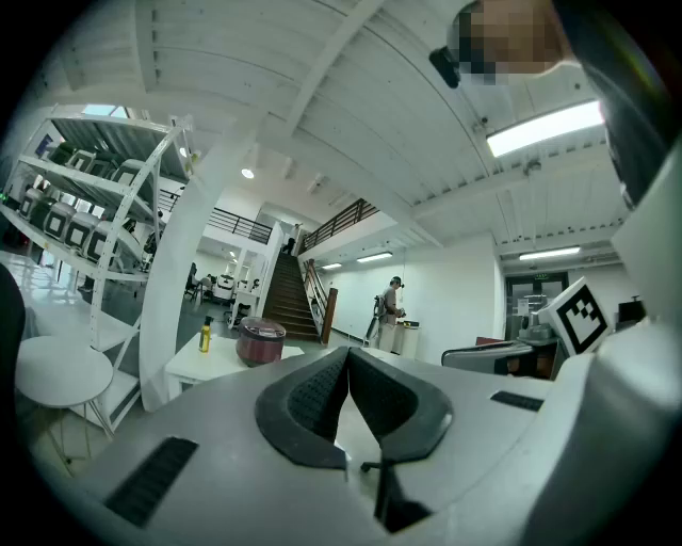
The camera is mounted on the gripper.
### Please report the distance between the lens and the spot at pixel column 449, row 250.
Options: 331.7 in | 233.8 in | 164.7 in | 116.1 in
116.1 in

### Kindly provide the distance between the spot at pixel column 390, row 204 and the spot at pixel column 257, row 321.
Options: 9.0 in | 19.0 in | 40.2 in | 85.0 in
85.0 in

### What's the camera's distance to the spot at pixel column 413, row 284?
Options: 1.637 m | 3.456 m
3.456 m

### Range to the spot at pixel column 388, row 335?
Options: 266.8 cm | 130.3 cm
266.8 cm

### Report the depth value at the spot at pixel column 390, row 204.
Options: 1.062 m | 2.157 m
2.157 m

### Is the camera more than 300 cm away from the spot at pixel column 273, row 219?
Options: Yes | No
Yes

